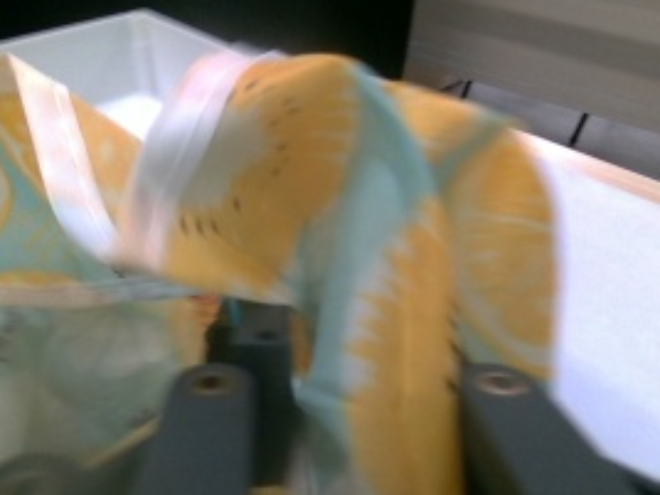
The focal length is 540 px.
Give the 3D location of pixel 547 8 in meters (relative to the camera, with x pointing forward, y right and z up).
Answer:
(1.394, 0.531, 0.587)

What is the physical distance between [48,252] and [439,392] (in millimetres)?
122

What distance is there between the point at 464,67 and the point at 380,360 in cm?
165.4

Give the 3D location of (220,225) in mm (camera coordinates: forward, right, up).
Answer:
(115, -24, 5)

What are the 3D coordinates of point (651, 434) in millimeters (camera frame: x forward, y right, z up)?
(250, 142, -84)

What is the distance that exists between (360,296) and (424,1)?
5.501 ft

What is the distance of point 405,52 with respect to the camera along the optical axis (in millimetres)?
1492

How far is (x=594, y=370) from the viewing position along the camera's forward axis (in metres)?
0.278

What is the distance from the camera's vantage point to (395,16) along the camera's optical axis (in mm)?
1396

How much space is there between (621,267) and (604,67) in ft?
4.018

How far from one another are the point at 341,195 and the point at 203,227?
1.44 inches

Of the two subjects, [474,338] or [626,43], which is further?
[626,43]

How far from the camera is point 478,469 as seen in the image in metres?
0.068

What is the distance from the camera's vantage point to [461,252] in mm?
97

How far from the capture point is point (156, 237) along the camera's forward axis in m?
0.121

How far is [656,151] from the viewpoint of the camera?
60.26 inches

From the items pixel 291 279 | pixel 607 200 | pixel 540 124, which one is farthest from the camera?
pixel 540 124

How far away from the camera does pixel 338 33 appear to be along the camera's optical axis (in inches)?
50.25

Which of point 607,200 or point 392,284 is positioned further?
point 607,200

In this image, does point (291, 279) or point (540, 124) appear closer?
point (291, 279)

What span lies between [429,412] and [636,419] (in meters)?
0.226

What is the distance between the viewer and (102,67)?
1.646ft

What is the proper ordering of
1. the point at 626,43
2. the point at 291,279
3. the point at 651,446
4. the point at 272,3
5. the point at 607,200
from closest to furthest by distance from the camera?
the point at 291,279 < the point at 651,446 < the point at 607,200 < the point at 272,3 < the point at 626,43
